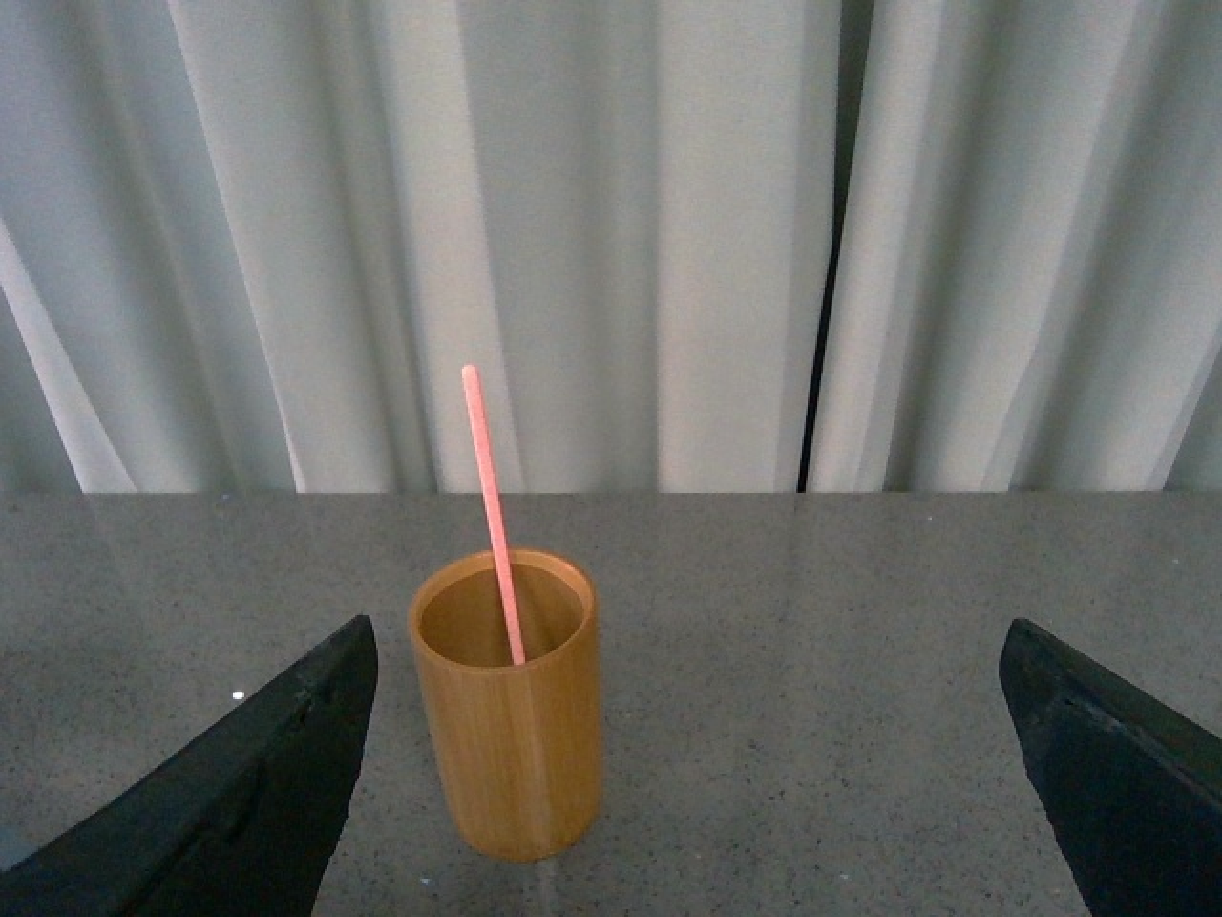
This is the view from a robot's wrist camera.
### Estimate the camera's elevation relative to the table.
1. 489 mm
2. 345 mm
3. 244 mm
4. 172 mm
2

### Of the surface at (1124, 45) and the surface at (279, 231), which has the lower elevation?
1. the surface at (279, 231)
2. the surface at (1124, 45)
1

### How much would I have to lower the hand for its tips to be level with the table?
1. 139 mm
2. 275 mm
2

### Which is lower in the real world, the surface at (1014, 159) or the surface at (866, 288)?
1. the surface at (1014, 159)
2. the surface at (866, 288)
2

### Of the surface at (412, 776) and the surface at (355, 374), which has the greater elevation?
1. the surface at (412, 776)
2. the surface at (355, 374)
2

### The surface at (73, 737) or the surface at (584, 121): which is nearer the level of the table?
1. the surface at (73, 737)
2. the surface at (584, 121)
1

